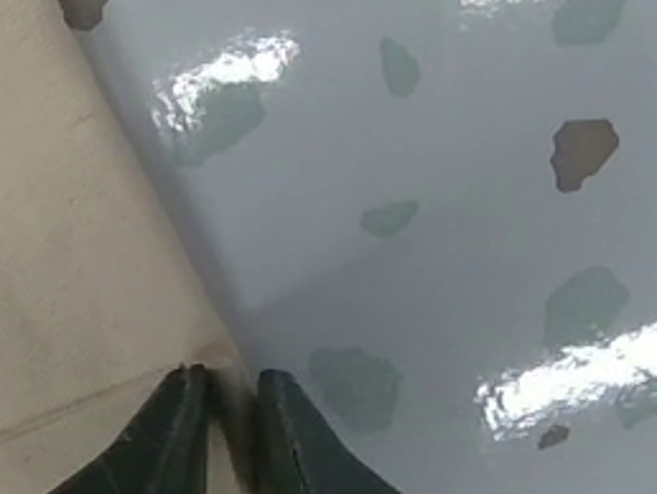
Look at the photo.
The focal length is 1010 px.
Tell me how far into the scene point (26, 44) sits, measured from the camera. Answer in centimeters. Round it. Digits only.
14
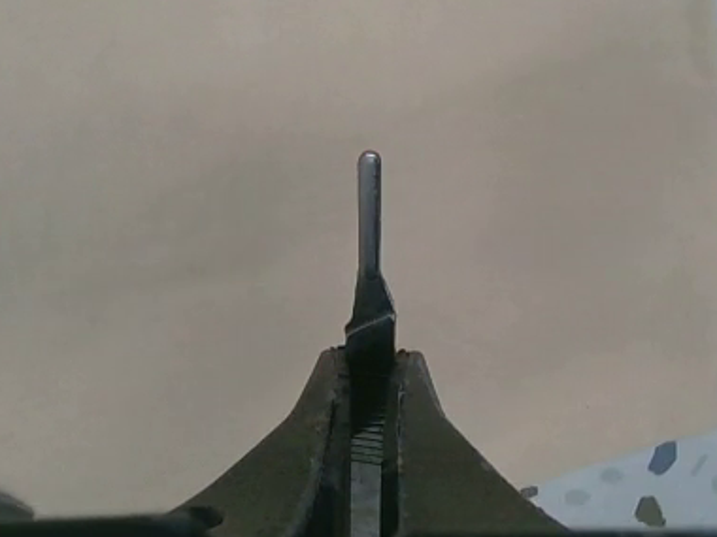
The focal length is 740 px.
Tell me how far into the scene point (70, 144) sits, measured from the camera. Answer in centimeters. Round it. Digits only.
22
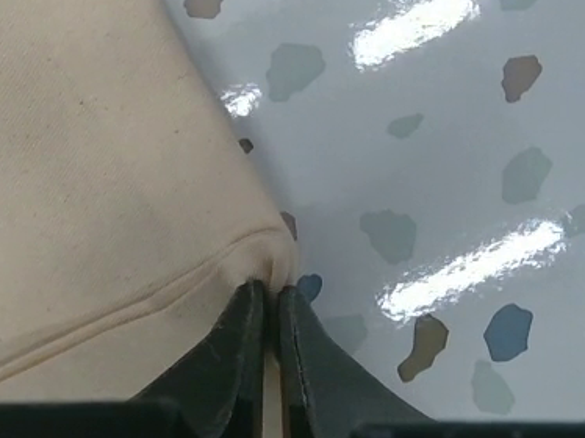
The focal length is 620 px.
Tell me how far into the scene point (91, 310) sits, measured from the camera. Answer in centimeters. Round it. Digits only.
15
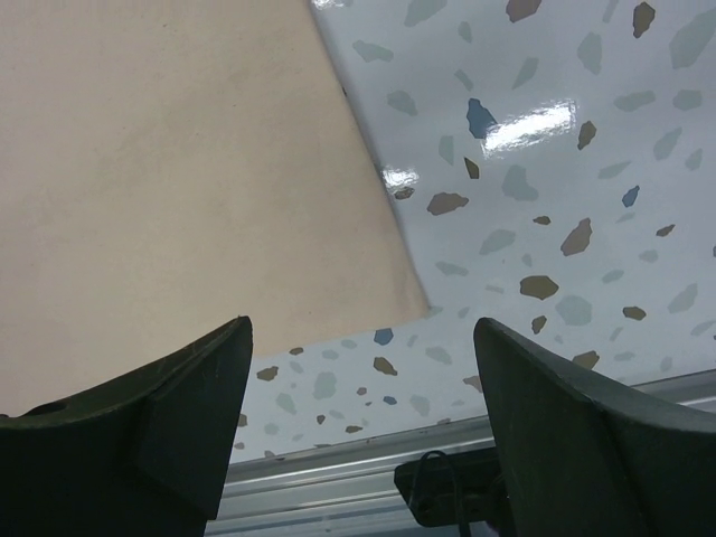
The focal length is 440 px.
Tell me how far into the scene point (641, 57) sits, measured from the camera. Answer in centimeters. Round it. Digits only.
19
